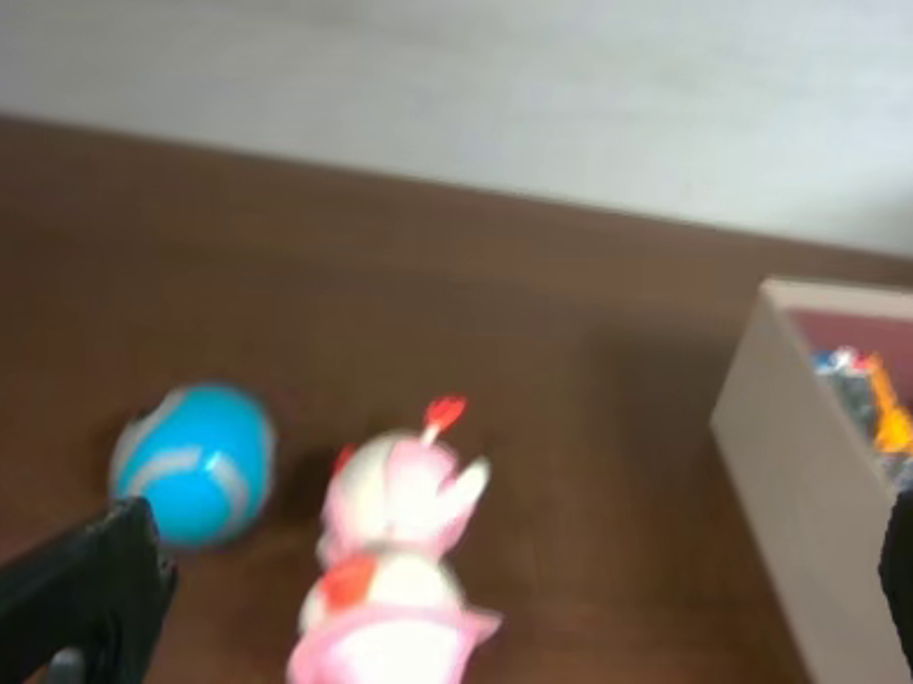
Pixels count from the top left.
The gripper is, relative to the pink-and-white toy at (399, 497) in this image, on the right.
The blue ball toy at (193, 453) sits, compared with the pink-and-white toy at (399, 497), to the left in the photo.
